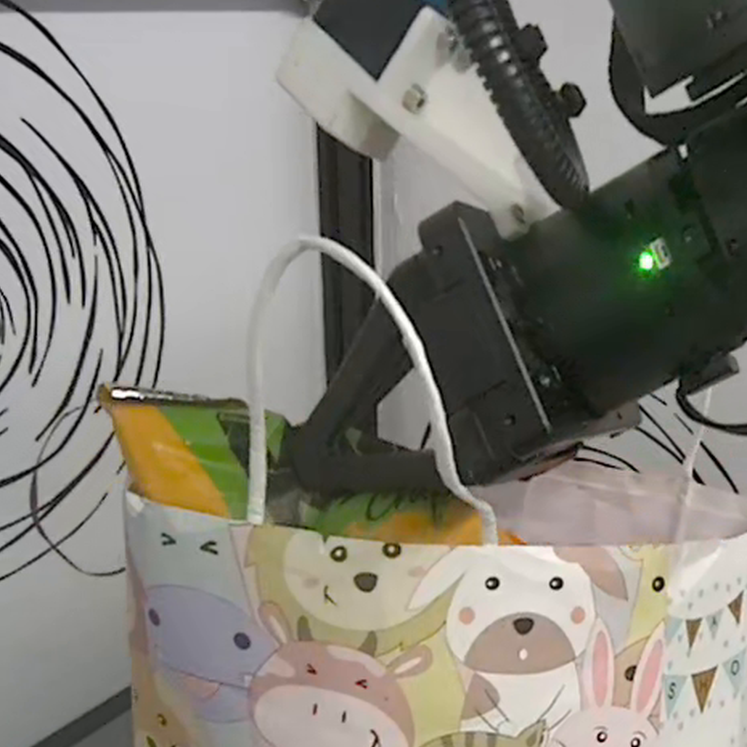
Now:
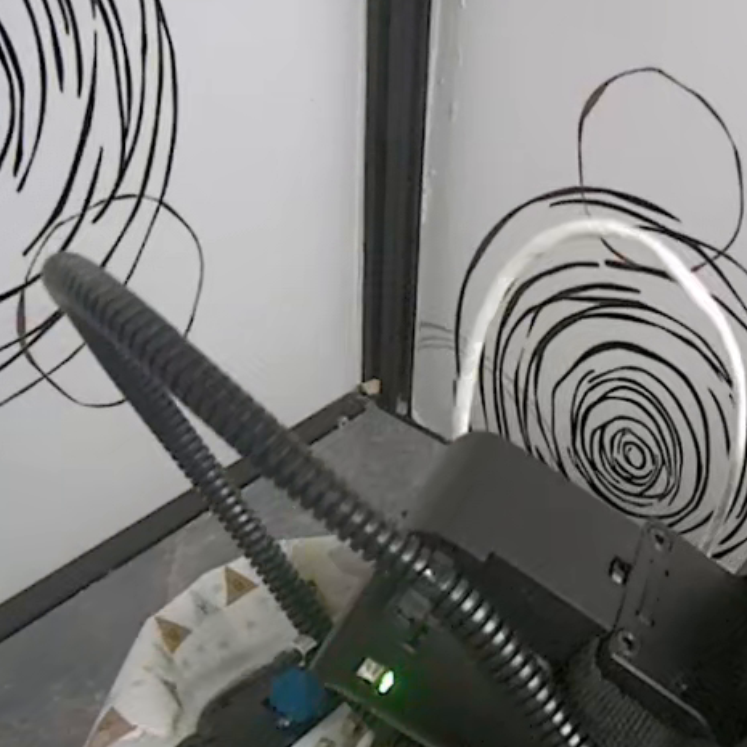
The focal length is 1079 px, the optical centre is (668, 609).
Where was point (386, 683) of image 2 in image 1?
moved
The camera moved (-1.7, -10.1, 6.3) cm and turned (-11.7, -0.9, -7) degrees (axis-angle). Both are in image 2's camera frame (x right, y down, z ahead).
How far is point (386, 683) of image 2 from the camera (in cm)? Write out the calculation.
In image 1: it moved, so can't triangulate
Depth by eye: about 24.7 cm
